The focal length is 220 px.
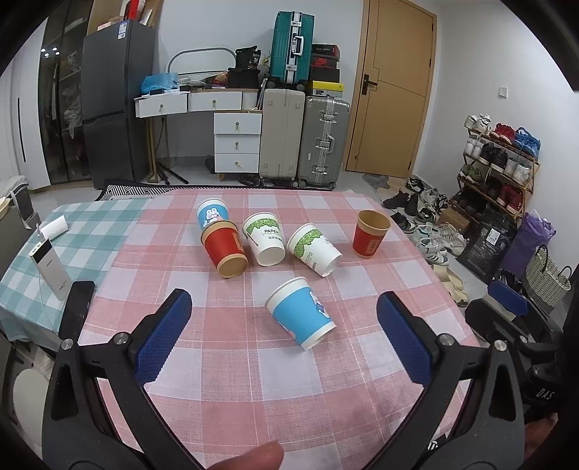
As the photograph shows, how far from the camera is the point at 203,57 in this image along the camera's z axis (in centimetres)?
158.6

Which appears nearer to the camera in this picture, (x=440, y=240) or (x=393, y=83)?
(x=440, y=240)

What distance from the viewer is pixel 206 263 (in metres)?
0.408

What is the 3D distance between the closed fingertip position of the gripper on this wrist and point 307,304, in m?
0.162

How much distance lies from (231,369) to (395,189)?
8.475 feet

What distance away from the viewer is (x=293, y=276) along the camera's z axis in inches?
15.83

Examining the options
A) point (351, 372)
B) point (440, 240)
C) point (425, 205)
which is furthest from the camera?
point (425, 205)

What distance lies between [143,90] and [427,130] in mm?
3503

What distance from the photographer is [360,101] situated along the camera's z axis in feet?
7.104

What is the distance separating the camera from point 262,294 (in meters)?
0.362

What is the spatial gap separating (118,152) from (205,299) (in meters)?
1.986

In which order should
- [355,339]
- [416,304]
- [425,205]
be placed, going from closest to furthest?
[355,339], [416,304], [425,205]

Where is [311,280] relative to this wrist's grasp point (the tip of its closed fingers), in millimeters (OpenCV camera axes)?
(50, 60, 268)

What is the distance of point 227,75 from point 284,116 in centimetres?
59.6

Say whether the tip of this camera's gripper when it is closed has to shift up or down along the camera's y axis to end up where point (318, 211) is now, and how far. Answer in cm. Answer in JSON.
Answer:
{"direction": "up", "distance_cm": 8.2}

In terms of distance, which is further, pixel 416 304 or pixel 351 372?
pixel 416 304

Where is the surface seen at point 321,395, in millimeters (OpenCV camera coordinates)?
(48, 214, 224)

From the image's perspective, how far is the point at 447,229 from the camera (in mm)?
1385

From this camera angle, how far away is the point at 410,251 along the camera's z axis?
0.494 metres

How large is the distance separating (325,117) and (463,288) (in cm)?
159.6

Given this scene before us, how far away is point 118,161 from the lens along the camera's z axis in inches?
61.75

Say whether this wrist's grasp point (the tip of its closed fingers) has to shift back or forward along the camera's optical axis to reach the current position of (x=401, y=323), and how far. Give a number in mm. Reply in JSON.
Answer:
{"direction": "back", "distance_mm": 45}

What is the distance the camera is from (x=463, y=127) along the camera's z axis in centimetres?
181.3

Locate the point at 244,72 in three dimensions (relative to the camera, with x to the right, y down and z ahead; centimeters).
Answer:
(-30.8, -121.2, 139.6)

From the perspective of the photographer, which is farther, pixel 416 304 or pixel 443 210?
pixel 443 210

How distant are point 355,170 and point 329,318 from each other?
8.742 ft

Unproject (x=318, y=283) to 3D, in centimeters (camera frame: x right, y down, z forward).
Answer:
(6.2, 9.9, 39.2)
